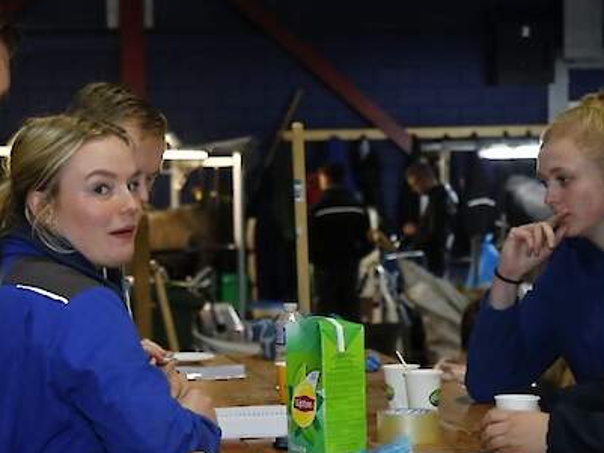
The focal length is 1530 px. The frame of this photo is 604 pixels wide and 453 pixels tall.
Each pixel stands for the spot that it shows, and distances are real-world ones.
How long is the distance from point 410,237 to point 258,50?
7.69ft

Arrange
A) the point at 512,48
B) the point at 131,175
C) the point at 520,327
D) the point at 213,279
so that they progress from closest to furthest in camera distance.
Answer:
the point at 131,175
the point at 520,327
the point at 213,279
the point at 512,48

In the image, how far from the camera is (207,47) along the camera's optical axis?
1391 cm

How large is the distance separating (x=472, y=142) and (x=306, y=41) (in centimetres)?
181

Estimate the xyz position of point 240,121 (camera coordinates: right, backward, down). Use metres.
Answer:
(-0.56, -13.95, -0.96)

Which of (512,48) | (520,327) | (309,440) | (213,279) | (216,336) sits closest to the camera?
(309,440)

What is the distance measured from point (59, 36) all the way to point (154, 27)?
0.85 m

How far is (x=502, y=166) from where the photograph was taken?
42.8 ft

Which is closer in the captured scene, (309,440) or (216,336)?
(309,440)

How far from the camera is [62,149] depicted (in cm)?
292

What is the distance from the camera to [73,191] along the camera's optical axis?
9.51 feet

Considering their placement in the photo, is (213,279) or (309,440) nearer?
(309,440)

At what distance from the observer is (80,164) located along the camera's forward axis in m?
2.91

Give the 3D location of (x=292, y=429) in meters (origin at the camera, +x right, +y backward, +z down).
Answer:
(-0.02, -2.61, 0.35)

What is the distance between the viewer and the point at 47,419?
97.0 inches

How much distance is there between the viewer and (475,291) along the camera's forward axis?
432 inches

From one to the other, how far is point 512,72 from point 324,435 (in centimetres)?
1190

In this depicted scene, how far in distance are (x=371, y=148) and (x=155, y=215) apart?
9.80ft

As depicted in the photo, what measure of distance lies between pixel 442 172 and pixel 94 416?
1109 centimetres

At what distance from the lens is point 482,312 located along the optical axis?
3.61 m

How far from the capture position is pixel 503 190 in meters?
13.0

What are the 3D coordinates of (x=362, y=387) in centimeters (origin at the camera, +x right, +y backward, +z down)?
(10, -260, 27)

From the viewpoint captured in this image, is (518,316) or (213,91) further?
(213,91)
